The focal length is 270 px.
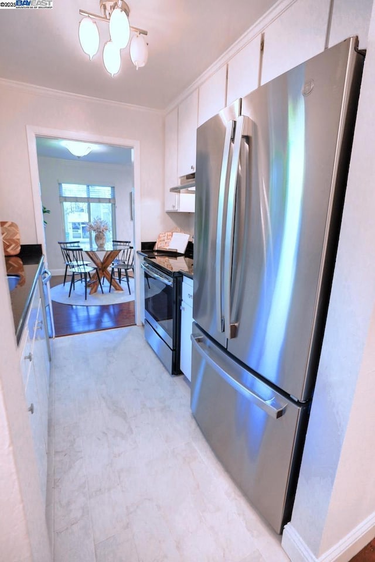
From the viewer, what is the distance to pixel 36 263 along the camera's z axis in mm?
2281

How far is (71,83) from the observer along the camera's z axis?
2357mm

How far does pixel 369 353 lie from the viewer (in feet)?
2.65

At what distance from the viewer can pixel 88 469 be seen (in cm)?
146

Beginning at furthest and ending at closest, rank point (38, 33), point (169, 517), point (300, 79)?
point (38, 33) > point (169, 517) > point (300, 79)

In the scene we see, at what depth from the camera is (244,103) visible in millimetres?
1064

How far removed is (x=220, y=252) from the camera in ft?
4.00

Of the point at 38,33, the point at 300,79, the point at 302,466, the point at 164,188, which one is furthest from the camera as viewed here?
the point at 164,188

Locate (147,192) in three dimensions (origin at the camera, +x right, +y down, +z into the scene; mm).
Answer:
(-457, -1025, 3088)

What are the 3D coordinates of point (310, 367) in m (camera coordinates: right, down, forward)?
(0.43, 0.30, 0.94)

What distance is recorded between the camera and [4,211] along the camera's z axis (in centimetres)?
254

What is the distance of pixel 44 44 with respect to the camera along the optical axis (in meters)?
1.82

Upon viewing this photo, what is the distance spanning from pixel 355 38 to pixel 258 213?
529 mm

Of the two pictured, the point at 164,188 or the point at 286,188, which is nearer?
the point at 286,188

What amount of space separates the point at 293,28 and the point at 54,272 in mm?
5878

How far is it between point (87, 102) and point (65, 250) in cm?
251

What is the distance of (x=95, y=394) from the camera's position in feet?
6.75

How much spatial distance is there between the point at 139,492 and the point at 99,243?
12.5 ft

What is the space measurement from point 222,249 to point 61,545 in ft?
4.69

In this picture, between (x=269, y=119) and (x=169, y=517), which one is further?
(x=169, y=517)

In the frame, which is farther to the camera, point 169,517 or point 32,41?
point 32,41

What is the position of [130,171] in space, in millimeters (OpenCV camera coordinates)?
(-1324, -2572, 6262)

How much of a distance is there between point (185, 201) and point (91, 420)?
6.97ft
